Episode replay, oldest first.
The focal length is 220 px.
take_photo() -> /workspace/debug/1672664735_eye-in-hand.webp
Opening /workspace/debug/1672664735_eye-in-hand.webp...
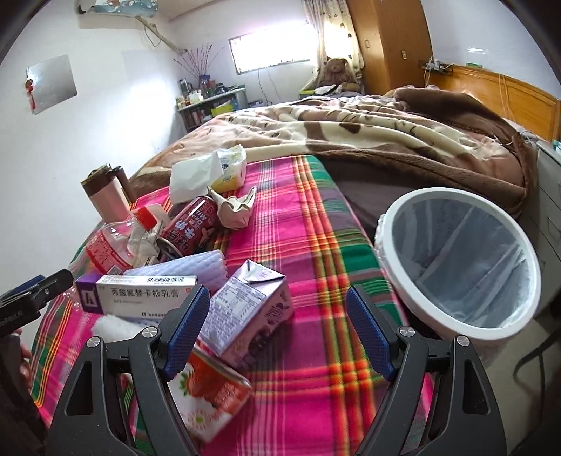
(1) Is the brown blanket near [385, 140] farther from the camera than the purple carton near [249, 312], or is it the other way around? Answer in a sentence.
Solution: The brown blanket is more distant.
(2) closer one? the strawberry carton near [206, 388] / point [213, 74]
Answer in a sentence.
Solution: The strawberry carton near [206, 388] is closer.
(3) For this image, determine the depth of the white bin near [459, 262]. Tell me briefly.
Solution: Roughly 26.8 centimeters from the viewpoint.
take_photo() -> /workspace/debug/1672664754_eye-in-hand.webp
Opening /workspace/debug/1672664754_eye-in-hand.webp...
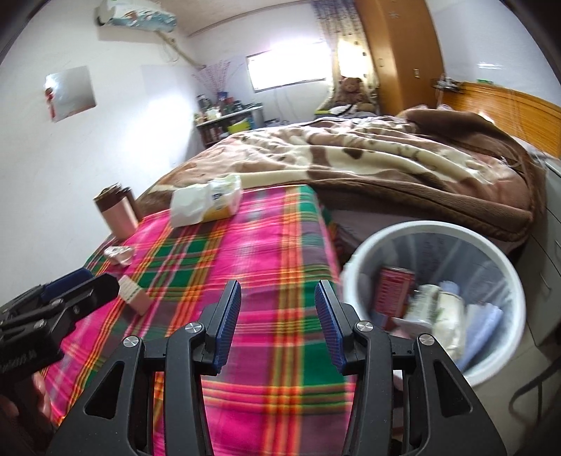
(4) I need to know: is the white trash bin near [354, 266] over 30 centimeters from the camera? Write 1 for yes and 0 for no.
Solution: 0
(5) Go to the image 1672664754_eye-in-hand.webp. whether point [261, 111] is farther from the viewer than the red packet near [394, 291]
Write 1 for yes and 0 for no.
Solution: 1
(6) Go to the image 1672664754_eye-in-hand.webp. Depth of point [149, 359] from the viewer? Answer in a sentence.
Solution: That's 6.1 centimeters.
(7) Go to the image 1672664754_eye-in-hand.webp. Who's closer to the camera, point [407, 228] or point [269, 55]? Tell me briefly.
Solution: Looks like point [407, 228].
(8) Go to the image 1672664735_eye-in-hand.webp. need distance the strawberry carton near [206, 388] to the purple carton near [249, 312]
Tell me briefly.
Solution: Around 5.9 centimeters, point to point.
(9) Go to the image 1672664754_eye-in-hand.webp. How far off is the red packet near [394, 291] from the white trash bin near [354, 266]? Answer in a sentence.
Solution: It's about 7.2 centimeters.
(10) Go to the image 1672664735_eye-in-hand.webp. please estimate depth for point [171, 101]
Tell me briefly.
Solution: Around 188.1 centimeters.
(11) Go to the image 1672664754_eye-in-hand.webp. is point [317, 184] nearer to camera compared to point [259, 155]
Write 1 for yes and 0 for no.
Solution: 1
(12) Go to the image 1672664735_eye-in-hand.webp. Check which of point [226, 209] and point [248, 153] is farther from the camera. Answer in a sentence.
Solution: The farther one is point [248, 153].
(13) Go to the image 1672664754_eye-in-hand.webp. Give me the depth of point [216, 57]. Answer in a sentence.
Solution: Its depth is about 202.0 centimeters.
